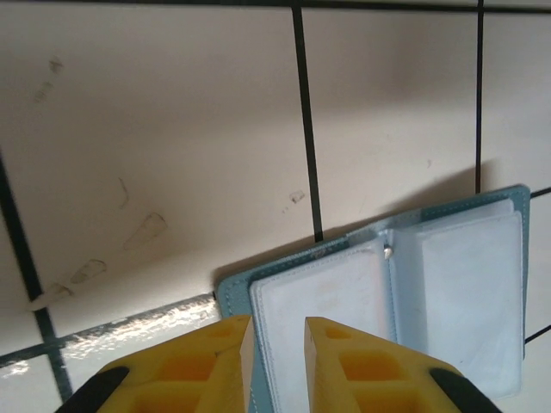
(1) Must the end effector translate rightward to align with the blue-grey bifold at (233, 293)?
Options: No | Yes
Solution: No
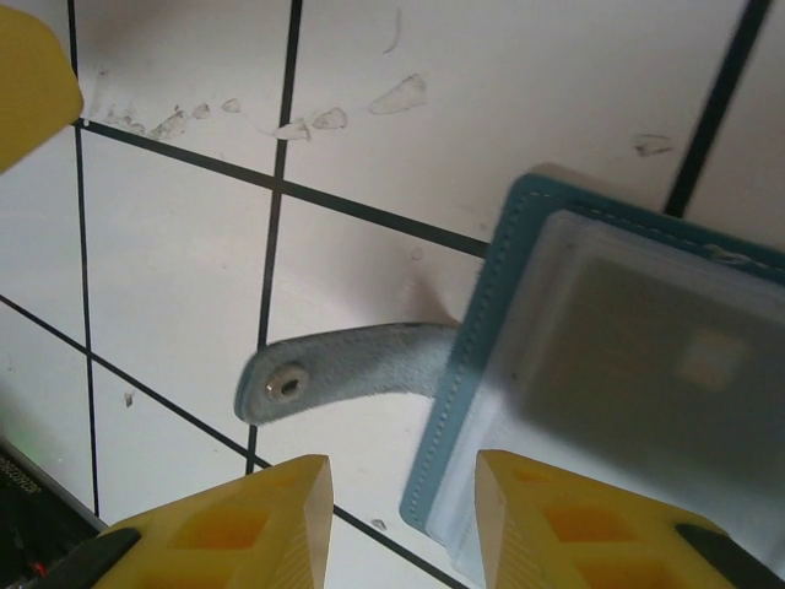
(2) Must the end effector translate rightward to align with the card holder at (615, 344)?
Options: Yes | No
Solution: Yes
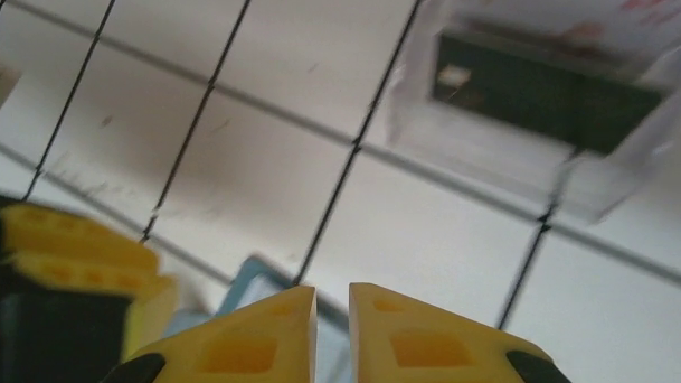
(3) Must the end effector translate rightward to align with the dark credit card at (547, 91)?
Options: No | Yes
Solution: Yes
